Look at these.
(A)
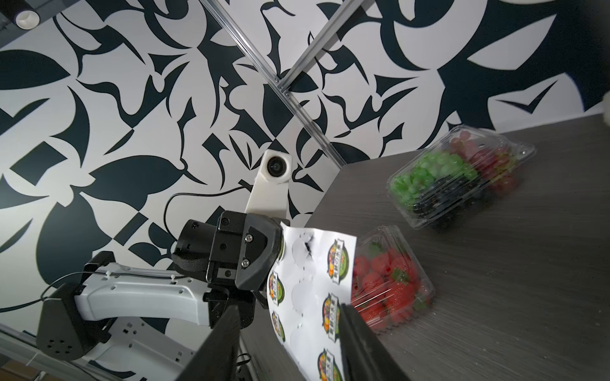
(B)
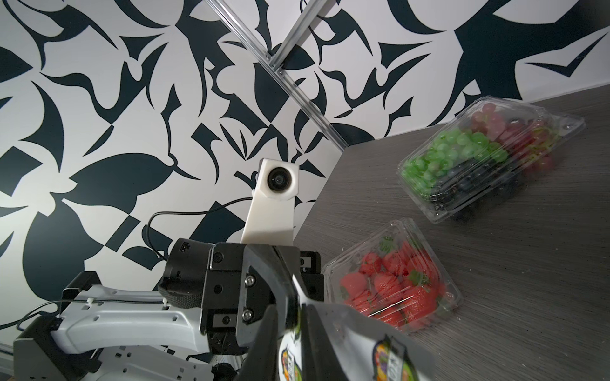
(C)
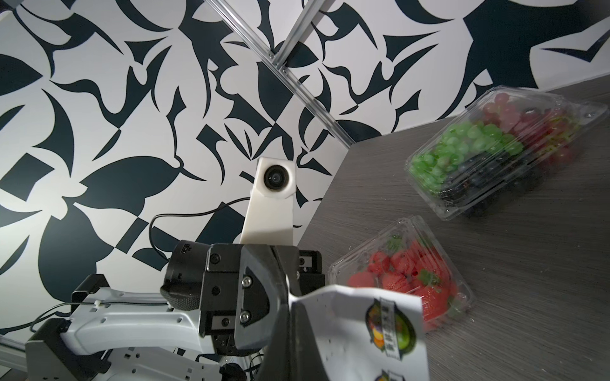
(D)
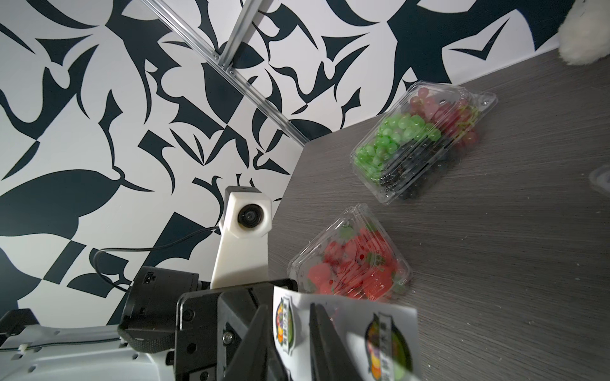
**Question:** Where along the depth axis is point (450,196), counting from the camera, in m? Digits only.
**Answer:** 0.342

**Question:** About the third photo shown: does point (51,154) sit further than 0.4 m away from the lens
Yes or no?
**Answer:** yes

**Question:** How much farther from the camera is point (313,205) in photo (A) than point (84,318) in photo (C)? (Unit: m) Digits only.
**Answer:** 0.657

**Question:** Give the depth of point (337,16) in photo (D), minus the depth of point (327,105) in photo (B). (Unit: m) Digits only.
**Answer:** -0.321

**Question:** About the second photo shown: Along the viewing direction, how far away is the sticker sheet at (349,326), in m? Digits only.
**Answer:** 0.078

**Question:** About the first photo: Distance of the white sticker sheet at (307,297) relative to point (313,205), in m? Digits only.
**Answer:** 0.808

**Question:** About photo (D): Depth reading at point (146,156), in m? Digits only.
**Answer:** 0.619

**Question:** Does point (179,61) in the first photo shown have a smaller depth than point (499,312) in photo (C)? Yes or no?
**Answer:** no

